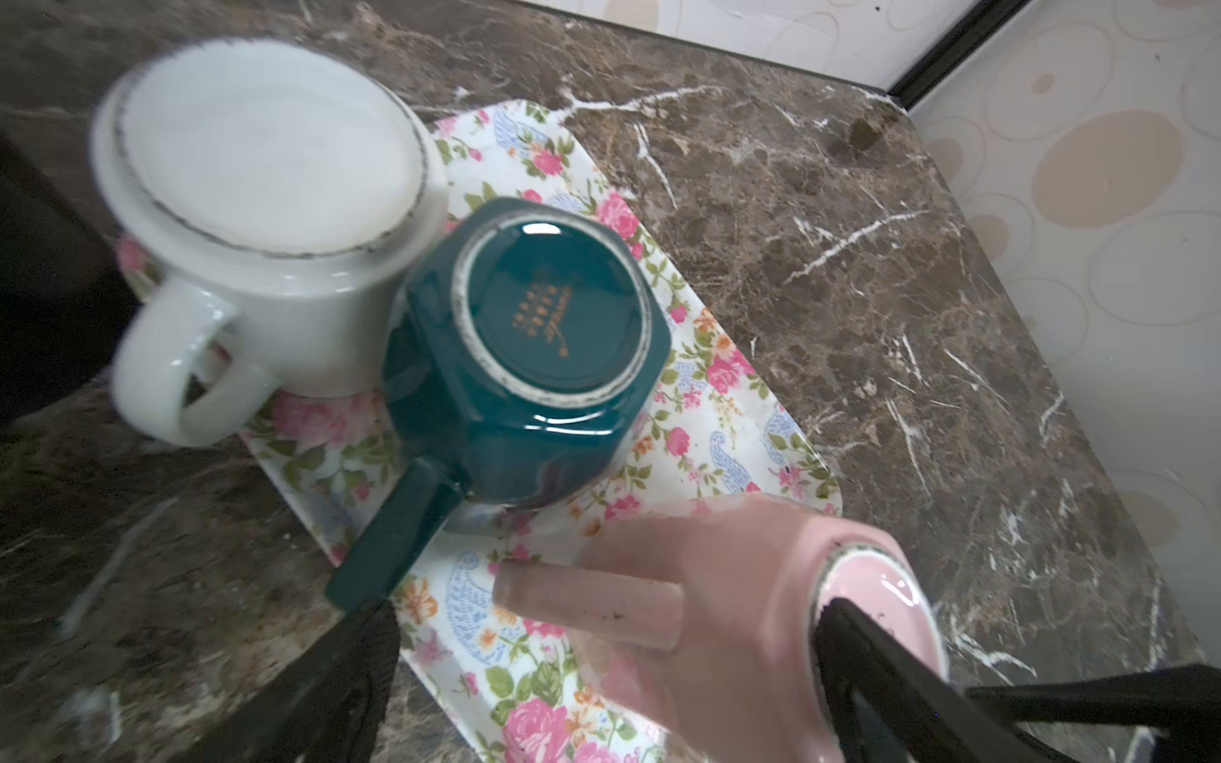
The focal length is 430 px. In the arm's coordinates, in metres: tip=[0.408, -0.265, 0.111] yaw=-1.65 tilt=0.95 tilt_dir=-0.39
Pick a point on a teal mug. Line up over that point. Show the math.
Teal mug: pixel (528, 351)
Going straight down, the gripper lands at: (508, 610)
Gap right in the picture ≈ -0.025 m (measured parallel to the ground, though from here the point appears right of the landing spot)
Gap up in the picture ≈ 0.050 m
Picture right, in the arm's axes = (cos(yaw), sin(yaw)) = (cos(-1.65), sin(-1.65)) = (-0.079, -0.997)
Picture up, in the arm's axes = (-sin(yaw), cos(yaw)) = (0.997, -0.079)
Move = gap right × picture right + gap up × picture up = -0.025 × (-0.079, -0.997) + 0.050 × (0.997, -0.079) = (0.052, 0.021) m
New position = tip + move = (0.408, -0.265) + (0.052, 0.021) = (0.460, -0.244) m
Length of the move = √(0.052² + 0.021²) = 0.056 m
Lined up to begin with (within 0.02 m)? 0.056 ≥ 0.02, so no
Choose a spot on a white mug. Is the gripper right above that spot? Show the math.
White mug: pixel (269, 170)
Going straight down, the gripper lands at: (508, 610)
Gap right in the picture ≈ -0.090 m
Gap up in the picture ≈ 0.102 m
Picture right, in the arm's axes = (cos(yaw), sin(yaw)) = (cos(-1.65), sin(-1.65)) = (-0.079, -0.997)
Picture up, in the arm's axes = (-sin(yaw), cos(yaw)) = (0.997, -0.079)
Move = gap right × picture right + gap up × picture up = -0.090 × (-0.079, -0.997) + 0.102 × (0.997, -0.079) = (0.109, 0.082) m
New position = tip + move = (0.408, -0.265) + (0.109, 0.082) = (0.517, -0.183) m
Length of the move = √(0.109² + 0.082²) = 0.136 m
Lined up (within 0.02 m)? 0.136 ≥ 0.02, so no
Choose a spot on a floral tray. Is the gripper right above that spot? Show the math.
Floral tray: pixel (722, 440)
Going straight down, the gripper lands at: (508, 610)
Gap right in the picture ≈ 0.115 m
Gap up in the picture ≈ 0.079 m
Picture right, in the arm's axes = (cos(yaw), sin(yaw)) = (cos(-1.65), sin(-1.65)) = (-0.079, -0.997)
Picture up, in the arm's axes = (-sin(yaw), cos(yaw)) = (0.997, -0.079)
Move = gap right × picture right + gap up × picture up = 0.115 × (-0.079, -0.997) + 0.079 × (0.997, -0.079) = (0.070, -0.121) m
New position = tip + move = (0.408, -0.265) + (0.070, -0.121) = (0.478, -0.386) m
Length of the move = √(0.070² + (-0.121)²) = 0.140 m
Lined up (within 0.02 m)? 0.140 ≥ 0.02, so no
